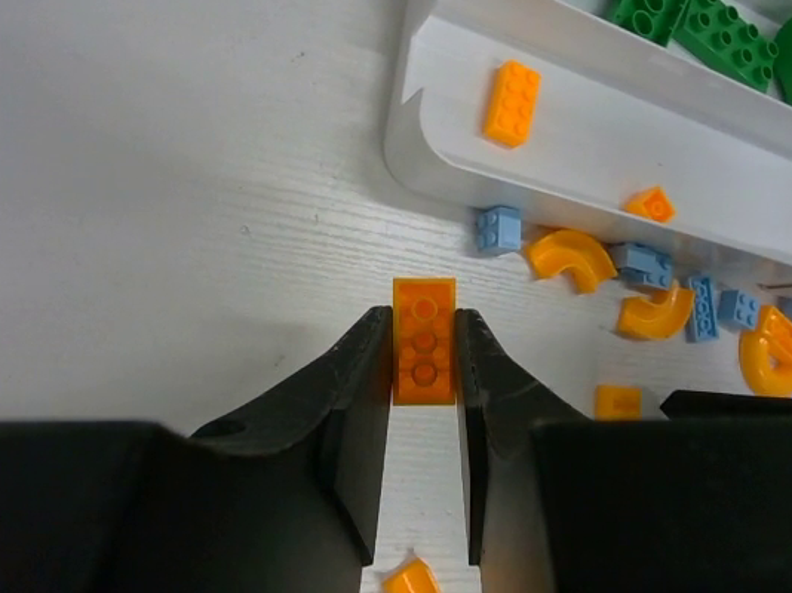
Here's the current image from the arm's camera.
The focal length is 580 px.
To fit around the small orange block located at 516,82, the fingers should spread 18 millimeters.
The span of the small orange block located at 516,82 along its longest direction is 33 millimeters.
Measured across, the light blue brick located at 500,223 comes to 19 millimeters.
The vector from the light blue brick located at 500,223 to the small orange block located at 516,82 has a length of 61 millimeters.
